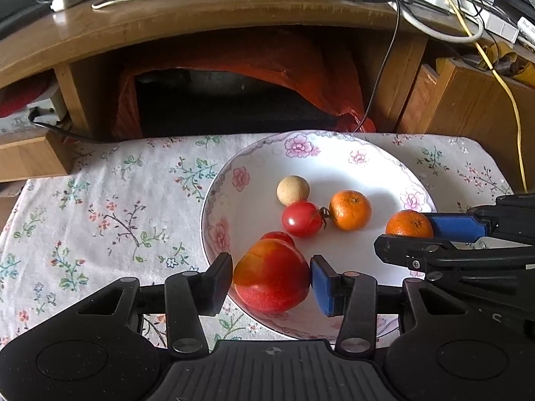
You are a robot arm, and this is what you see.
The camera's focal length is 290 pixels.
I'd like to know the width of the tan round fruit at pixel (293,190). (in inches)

Best guess: 1.0 inches.

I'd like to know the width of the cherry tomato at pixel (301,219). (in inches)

Best guess: 1.1 inches.

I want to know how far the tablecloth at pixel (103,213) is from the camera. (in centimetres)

Roughly 22.6 centimetres.

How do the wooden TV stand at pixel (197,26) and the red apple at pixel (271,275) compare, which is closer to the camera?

The closer one is the red apple.

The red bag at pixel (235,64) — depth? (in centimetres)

29.8 centimetres.

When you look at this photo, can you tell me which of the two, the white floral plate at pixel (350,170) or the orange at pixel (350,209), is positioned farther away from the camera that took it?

The white floral plate is more distant.

